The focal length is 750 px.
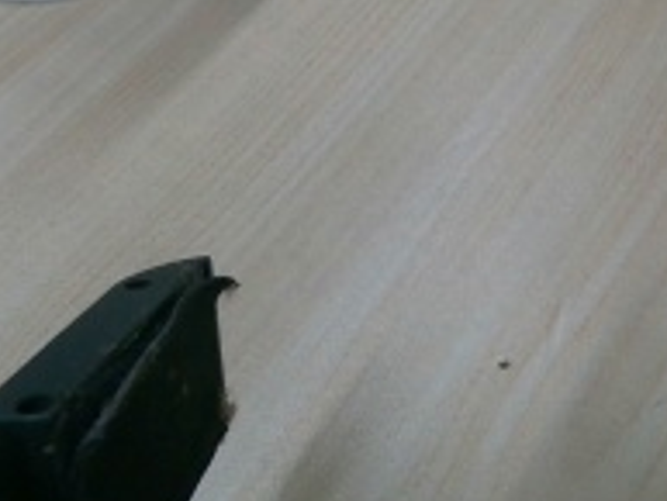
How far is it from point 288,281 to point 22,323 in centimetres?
4.9

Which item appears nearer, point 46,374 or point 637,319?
point 46,374

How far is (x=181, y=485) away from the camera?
0.084 m

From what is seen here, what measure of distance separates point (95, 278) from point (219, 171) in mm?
32

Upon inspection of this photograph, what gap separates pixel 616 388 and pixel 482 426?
0.024m

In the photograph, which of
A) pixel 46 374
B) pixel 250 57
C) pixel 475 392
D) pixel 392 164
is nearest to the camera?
pixel 46 374

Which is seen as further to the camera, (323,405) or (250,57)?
(250,57)

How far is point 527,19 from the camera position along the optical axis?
0.169 meters

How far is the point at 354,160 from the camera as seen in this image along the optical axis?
156 millimetres

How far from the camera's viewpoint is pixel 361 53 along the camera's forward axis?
17.0cm

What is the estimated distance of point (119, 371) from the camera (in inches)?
2.84

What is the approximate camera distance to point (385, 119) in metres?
0.160

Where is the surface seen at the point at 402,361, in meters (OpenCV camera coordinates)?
(0.012, 0.019, 0.132)

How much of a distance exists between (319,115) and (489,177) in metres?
0.040

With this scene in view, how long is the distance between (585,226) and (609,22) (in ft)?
0.185

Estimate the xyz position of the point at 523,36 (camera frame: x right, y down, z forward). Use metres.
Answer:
(0.044, -0.049, 0.166)

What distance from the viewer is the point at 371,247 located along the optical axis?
0.144 meters

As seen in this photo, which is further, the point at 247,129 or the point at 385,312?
the point at 247,129

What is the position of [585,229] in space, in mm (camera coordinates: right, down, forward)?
(48, -4, 139)

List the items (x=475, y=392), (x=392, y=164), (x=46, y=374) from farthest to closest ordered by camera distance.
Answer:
(x=392, y=164), (x=475, y=392), (x=46, y=374)

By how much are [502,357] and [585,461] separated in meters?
0.022

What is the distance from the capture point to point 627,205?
0.140 m

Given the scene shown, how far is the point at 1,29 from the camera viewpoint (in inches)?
7.53
